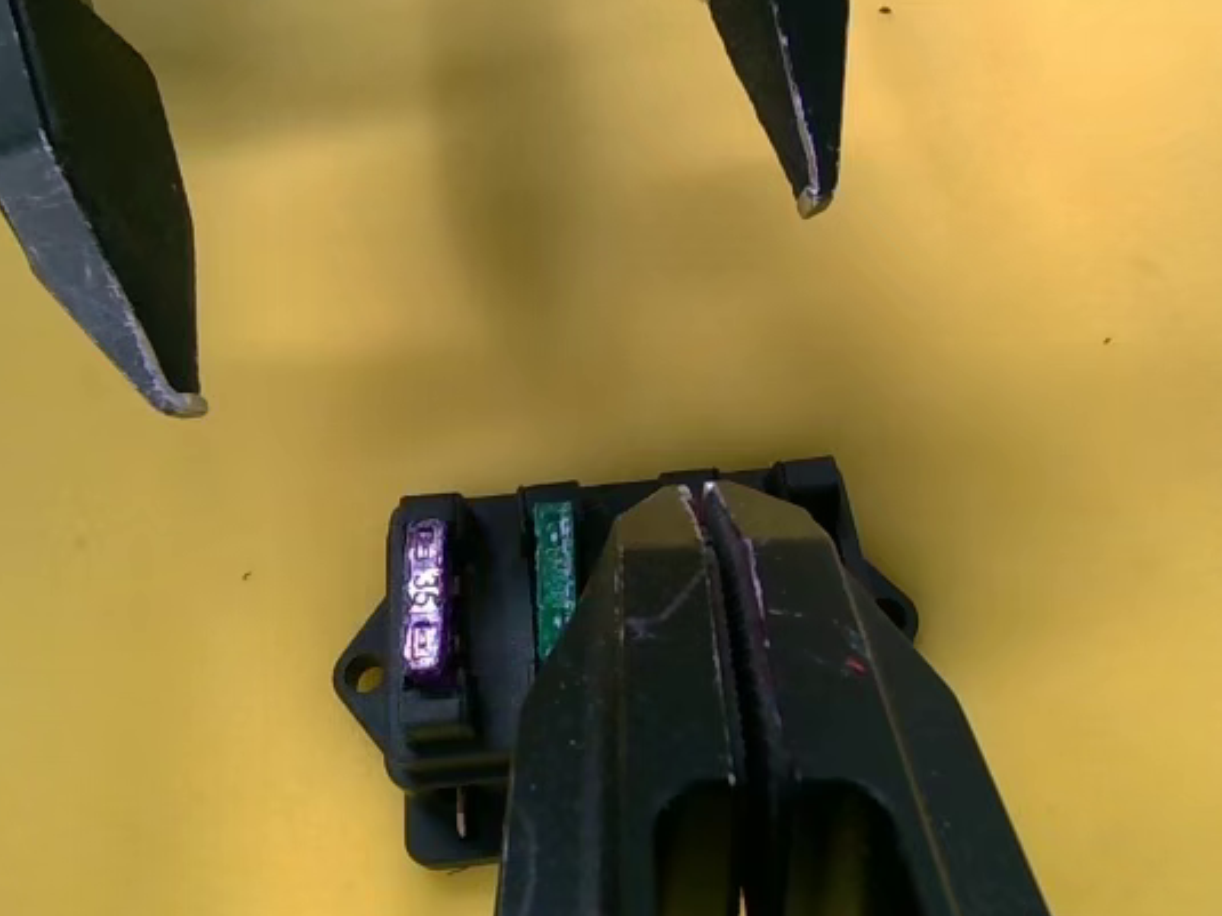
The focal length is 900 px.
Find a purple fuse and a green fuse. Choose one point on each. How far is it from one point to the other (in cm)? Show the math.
Purple fuse: at (425, 544), depth ≈ 11.9 cm
Green fuse: at (553, 517), depth ≈ 12.1 cm
Gap in the image plane ≈ 1.7 cm
Depth gap = 12.1 - 11.9 = 0.2 cm
Straight-line distance = √(gap in the image plane² + depth gap²) = √(1.7² + 0.2²) = 1.7 cm
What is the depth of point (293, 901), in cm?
11.9
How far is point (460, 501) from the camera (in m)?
0.126
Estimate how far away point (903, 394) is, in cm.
14.0
